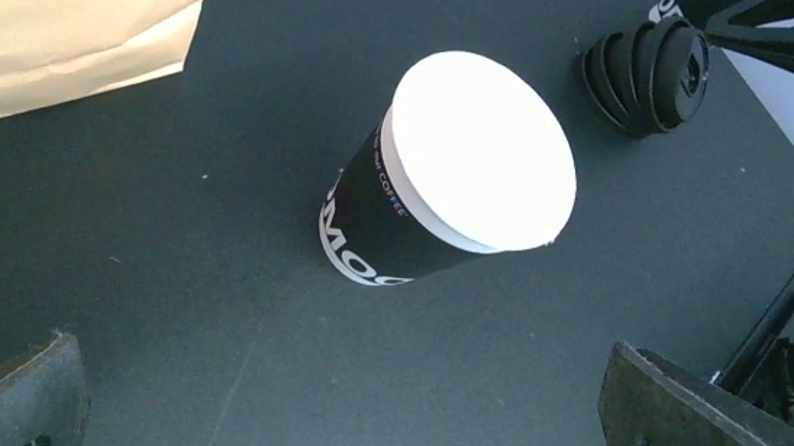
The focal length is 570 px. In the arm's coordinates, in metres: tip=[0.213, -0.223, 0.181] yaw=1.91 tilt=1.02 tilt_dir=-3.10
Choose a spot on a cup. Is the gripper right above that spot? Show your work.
Cup: pixel (457, 193)
Going straight down, the gripper lands at: (167, 442)
Gap right in the picture ≈ 0.075 m
Gap up in the picture ≈ 0.082 m
Picture right, in the arm's axes = (cos(yaw), sin(yaw)) = (cos(1.91), sin(1.91)) = (-0.333, 0.943)
Picture up, in the arm's axes = (-sin(yaw), cos(yaw)) = (-0.943, -0.333)
Move = gap right · picture right + gap up · picture up = 0.075 · (-0.333, 0.943) + 0.082 · (-0.943, -0.333) = (-0.102, 0.043) m
Goal = tip + move = (0.213, -0.223) + (-0.102, 0.043) = (0.111, -0.180) m
Distance to move = √((-0.102)² + 0.043²) = 0.111 m
Lined up (within 0.02 m)? 0.111 ≥ 0.02, so no
